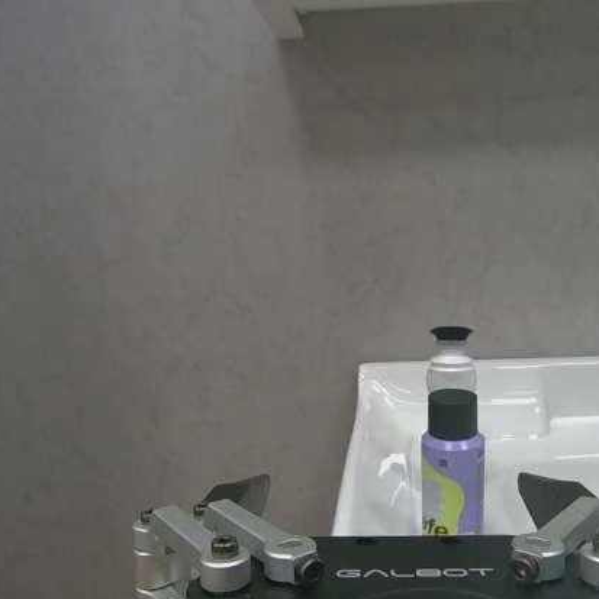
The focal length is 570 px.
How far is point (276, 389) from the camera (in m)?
0.71
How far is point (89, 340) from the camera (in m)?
0.71
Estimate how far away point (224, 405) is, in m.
0.72
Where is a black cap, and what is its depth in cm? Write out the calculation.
Location: (453, 406)
Edges: (452, 389), (452, 440)
Span in pixels = 440 - 389 = 51 px
Real span ≈ 3.6 cm
Distance from the camera = focal length · real span / span in pixels = 570 · 3.6 / 51 = 40.2 cm
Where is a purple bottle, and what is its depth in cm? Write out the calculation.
Location: (453, 443)
Edges: (422, 461), (483, 462)
Span in pixels = √((483 - 422)² + (462 - 461)²) = 61 px
Real span ≈ 4.2 cm
Distance from the camera = focal length · real span / span in pixels = 570 · 4.2 / 61 = 39.2 cm
